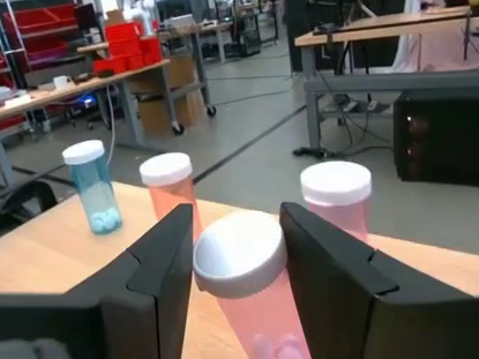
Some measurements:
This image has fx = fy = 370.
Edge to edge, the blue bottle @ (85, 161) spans 2 centimetres.
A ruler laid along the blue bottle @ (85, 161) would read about 6 centimetres.
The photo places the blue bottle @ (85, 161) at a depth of 24 centimetres.
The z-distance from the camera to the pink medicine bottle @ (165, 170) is 19 centimetres.
